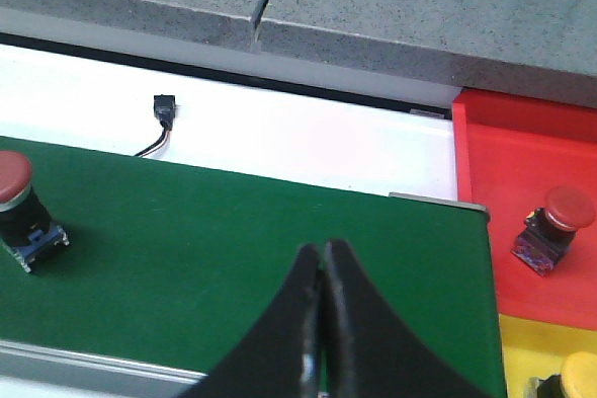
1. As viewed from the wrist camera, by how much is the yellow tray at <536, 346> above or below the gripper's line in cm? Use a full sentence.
In the gripper frame, the vertical correction needed to align with the yellow tray is 20.5 cm down.
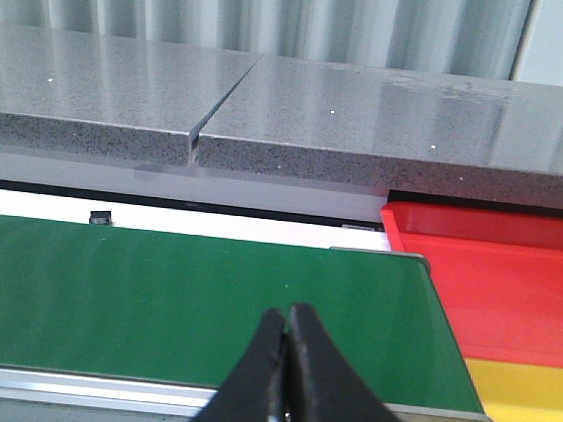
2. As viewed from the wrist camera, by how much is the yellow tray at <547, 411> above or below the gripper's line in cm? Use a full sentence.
In the gripper frame, the vertical correction needed to align with the yellow tray at <547, 411> is 17.7 cm down.
